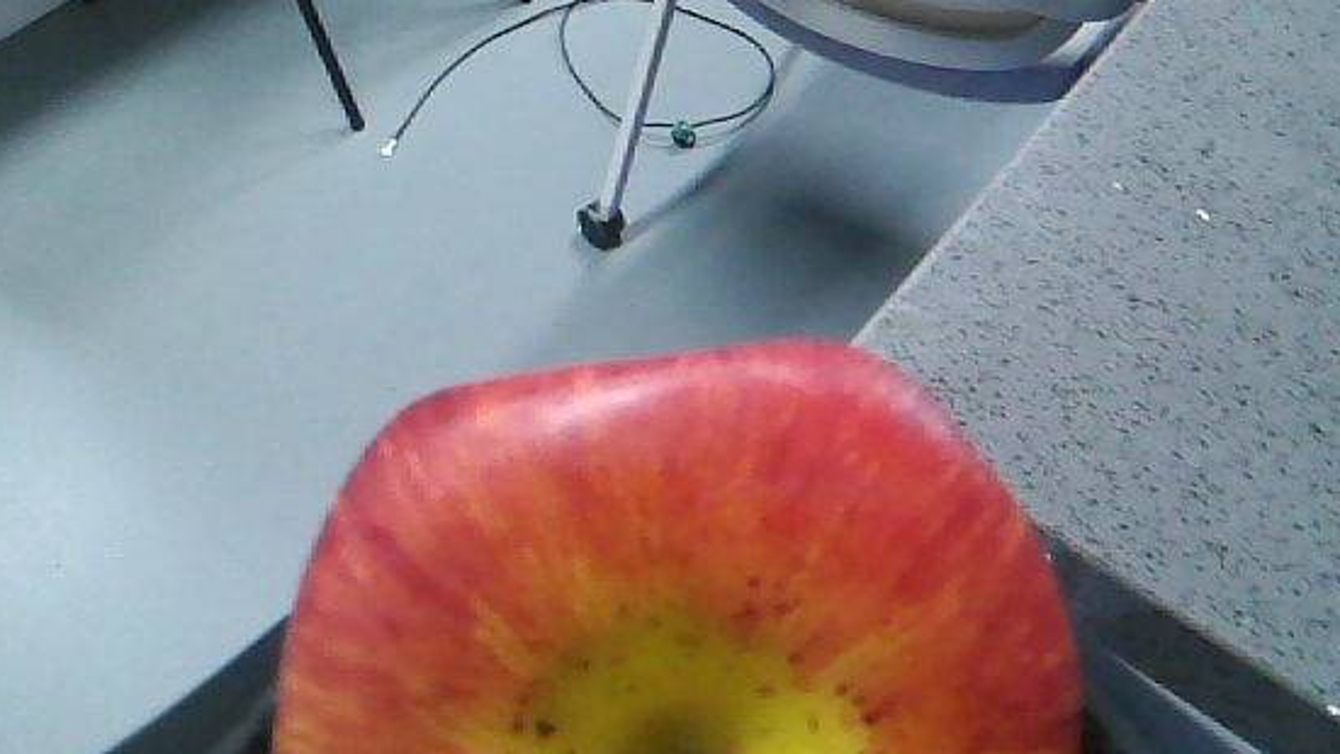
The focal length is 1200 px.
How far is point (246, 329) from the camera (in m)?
1.434
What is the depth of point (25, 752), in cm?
114.9
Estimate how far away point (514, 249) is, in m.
1.513
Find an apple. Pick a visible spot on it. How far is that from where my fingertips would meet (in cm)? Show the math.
Where the fingertips would meet: at (686, 679), depth ~ 12.0 cm
Apple: at (684, 694), depth ~ 8.8 cm
Ahead = object depth - fingertip depth = 8.8 - 12.0 = -3.2 cm
Right of the fingertips ~ 0.0 cm
Down from the fingertips ~ -0.7 cm
Straight-line distance = sqrt(ahead**2 + right**2 + down**2) = sqrt((-3.2)**2 + 0.0**2 + (-0.7)**2) = 3.3 cm
